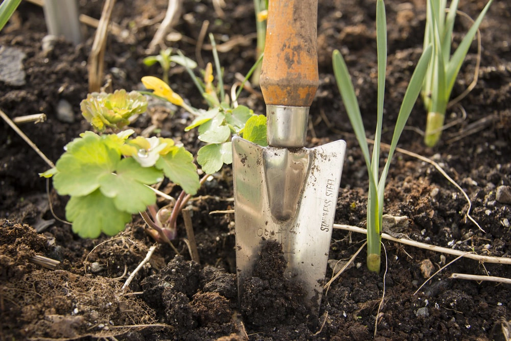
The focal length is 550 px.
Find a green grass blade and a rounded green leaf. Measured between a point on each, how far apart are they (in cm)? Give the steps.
Green grass blade: at (405, 111), depth ≈ 35.3 cm
Rounded green leaf: at (95, 215), depth ≈ 30.3 cm
Offset across the image ≈ 19.5 cm
Depth offset = 35.3 − 30.3 = 5.0 cm
Total distance = √(offset across the image² + depth offset²) = √(19.5² + 5.0²) = 20.1 cm
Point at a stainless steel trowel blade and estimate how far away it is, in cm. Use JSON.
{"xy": [286, 208], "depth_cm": 36.8}
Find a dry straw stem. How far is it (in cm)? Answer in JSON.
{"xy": [443, 173], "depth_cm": 43.1}
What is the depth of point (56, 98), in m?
0.475
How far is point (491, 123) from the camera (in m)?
0.472
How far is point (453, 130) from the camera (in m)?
0.486
